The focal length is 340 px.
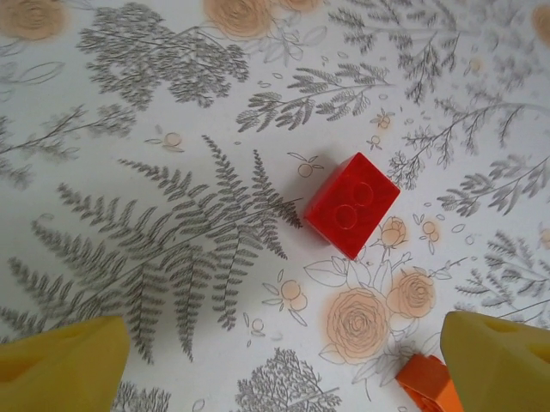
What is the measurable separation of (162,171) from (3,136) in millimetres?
71

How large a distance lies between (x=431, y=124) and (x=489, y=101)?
5.8 centimetres

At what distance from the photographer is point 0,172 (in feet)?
0.489

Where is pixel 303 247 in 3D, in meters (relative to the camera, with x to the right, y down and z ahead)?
(0.014, 0.022, 0.183)

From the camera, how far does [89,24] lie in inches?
6.69

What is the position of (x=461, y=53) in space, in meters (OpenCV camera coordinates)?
(0.133, -0.111, 0.240)

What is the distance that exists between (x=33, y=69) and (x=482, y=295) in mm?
282

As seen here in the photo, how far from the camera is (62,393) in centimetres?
6.8

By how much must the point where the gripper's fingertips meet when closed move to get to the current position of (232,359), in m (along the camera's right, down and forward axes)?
(-0.024, 0.041, 0.070)

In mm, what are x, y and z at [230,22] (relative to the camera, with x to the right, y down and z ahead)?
(-27, -107, 192)

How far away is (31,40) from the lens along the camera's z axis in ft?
0.529

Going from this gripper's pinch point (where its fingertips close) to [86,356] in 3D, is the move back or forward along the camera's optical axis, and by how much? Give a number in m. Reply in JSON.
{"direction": "back", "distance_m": 0.018}

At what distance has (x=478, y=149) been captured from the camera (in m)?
0.230

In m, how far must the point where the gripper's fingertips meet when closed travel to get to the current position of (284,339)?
0.086

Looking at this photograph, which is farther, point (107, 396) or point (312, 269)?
point (312, 269)

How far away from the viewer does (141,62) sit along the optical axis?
0.174 m

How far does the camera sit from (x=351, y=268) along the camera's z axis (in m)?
0.189

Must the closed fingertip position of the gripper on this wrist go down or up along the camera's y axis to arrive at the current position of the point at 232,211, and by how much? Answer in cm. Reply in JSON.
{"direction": "up", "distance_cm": 3.2}

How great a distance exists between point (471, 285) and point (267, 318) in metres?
0.134

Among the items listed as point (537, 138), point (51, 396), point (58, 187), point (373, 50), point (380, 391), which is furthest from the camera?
point (537, 138)

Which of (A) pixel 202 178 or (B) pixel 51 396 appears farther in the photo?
(A) pixel 202 178

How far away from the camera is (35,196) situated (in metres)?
0.151

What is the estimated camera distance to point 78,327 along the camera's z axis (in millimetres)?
83

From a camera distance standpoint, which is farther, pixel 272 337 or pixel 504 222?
pixel 504 222

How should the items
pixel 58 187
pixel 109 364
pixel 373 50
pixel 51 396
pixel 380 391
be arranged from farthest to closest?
pixel 373 50, pixel 380 391, pixel 58 187, pixel 109 364, pixel 51 396

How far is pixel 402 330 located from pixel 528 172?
0.153 metres

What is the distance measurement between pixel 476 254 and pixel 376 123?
107mm
